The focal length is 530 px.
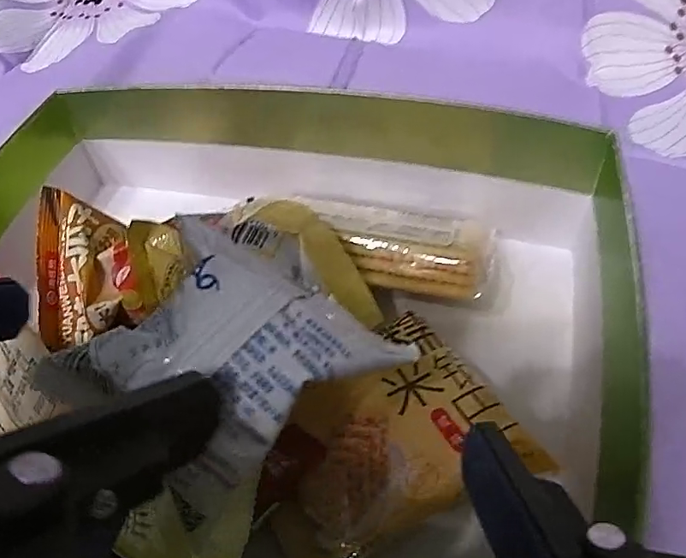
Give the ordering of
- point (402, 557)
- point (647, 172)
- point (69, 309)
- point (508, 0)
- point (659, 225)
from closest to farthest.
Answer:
point (402, 557)
point (69, 309)
point (659, 225)
point (647, 172)
point (508, 0)

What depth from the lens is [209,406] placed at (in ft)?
0.327

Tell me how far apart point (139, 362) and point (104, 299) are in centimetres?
7.1

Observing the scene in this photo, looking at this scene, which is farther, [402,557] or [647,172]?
[647,172]

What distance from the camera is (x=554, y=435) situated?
0.179 meters

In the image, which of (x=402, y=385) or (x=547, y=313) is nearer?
(x=402, y=385)

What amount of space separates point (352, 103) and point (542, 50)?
0.229 m

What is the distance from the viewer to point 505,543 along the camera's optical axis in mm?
82

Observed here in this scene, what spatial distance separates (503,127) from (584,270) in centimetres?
6.8

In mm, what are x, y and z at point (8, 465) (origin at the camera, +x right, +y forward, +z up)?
(-45, 57, -25)

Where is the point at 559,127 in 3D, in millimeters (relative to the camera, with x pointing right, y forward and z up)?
(83, 182, 58)

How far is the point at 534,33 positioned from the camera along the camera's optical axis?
34.7cm

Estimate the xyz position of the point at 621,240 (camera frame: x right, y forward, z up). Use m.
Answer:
(0.092, 0.155, 0.013)

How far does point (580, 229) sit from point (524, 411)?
0.086m

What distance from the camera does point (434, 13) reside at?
1.240ft

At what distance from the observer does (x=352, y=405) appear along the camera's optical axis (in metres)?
0.162

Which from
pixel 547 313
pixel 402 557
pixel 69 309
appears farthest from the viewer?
pixel 547 313

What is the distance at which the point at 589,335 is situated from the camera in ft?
0.584

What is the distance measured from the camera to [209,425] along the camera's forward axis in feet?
0.331

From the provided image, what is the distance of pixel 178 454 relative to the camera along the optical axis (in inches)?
3.63

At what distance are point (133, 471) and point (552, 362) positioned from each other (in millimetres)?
171

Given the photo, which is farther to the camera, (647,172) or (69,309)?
(647,172)

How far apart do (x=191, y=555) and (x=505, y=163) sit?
0.179 meters
